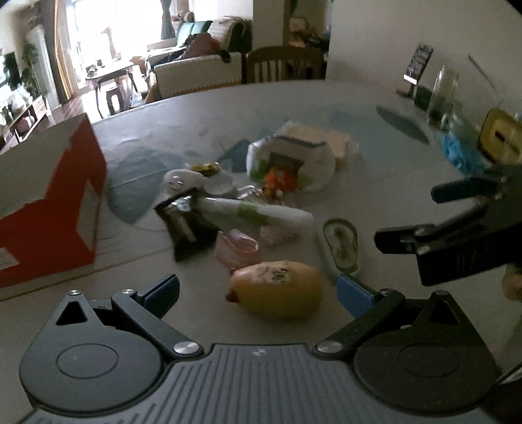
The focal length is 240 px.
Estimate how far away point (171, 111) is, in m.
0.493
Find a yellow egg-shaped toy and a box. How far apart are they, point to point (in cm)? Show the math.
Yellow egg-shaped toy: pixel (281, 289), depth ≈ 18.7 cm
Box: pixel (68, 199), depth ≈ 21.3 cm
Offset in the image plane ≈ 25.4 cm
Depth offset = 21.3 − 18.7 = 2.6 cm
Distance = √(offset in the image plane² + depth offset²) = √(25.4² + 2.6²) = 25.5 cm
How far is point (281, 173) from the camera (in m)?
0.304
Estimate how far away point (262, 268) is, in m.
0.196
